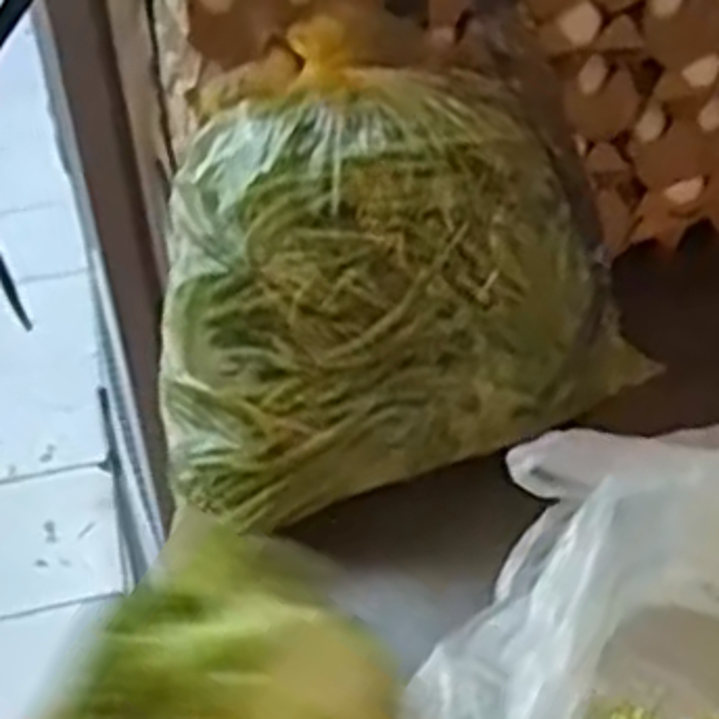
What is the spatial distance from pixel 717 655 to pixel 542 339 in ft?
0.62

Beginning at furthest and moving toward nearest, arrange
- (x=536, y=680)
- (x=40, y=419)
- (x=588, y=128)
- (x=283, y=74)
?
(x=40, y=419)
(x=588, y=128)
(x=283, y=74)
(x=536, y=680)

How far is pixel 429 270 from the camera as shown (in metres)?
0.64

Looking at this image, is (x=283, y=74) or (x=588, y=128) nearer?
(x=283, y=74)

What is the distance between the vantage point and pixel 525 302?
655 mm

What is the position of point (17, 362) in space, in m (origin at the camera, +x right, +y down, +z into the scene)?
(-0.607, 0.006, 2.222)

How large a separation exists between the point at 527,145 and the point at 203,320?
0.20 meters

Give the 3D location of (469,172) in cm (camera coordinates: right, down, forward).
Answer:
(5.8, -9.8, 65.1)

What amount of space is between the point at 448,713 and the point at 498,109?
33.4 cm

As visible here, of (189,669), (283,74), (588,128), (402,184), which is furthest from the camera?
(588,128)

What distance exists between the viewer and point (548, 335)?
0.67 meters

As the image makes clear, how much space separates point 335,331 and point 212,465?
9.9cm

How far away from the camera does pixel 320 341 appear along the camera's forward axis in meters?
0.64

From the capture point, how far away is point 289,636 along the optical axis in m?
0.35

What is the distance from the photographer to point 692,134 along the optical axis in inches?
33.92

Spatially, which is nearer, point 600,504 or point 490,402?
point 600,504

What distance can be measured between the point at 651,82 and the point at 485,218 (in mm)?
239

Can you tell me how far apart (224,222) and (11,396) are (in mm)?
1618

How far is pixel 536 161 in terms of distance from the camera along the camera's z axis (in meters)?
0.67

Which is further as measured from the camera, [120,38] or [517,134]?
[120,38]

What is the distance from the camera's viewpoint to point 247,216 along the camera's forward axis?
0.64 meters

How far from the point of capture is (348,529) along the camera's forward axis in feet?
2.25

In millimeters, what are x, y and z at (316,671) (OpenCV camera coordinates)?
(-12, 87, 341)
